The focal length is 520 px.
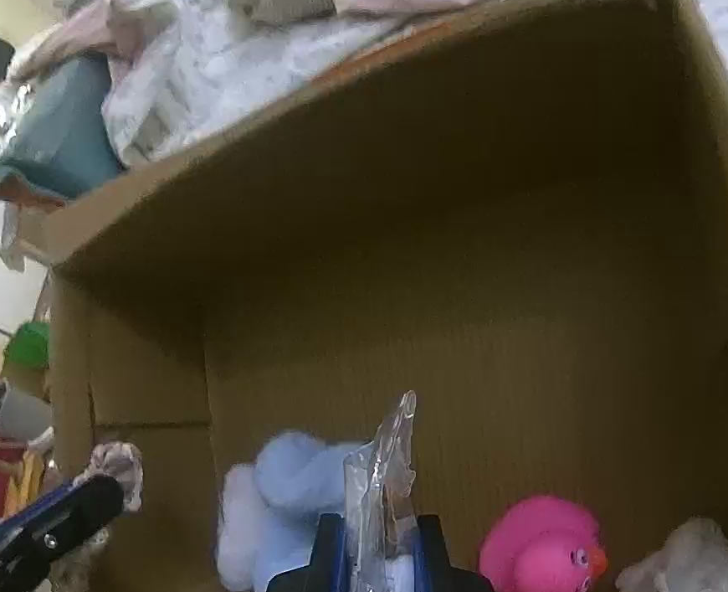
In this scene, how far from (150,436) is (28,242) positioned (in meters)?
0.846

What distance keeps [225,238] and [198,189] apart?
51 mm

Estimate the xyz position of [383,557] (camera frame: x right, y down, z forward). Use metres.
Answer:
(0.004, 0.056, 0.101)

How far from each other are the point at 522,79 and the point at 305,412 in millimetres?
187

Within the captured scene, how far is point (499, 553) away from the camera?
0.554 ft

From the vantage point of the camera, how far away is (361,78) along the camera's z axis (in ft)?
0.454

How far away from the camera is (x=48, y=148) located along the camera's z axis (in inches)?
20.33

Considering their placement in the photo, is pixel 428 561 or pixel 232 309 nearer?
pixel 428 561

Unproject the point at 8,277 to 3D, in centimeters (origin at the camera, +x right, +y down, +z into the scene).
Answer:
(-190.4, -20.0, 231.0)

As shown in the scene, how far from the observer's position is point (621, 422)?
17.4 centimetres

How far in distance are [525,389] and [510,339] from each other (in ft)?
0.071

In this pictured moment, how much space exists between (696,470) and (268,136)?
0.628 ft

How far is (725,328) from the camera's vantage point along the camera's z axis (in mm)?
152

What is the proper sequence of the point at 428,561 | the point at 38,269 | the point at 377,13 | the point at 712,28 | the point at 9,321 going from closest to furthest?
1. the point at 428,561
2. the point at 712,28
3. the point at 377,13
4. the point at 9,321
5. the point at 38,269

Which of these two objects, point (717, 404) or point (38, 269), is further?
point (38, 269)

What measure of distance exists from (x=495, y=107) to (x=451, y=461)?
0.142 meters

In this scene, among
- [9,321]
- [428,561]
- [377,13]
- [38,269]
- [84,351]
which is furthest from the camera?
[38,269]

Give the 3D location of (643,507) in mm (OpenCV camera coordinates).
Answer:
(107, 76, 162)

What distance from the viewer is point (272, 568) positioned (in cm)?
19.8

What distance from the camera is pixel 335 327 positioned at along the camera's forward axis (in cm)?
25.5

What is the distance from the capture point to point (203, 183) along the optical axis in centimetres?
18.5

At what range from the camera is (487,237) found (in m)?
0.219

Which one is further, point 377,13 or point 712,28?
point 377,13
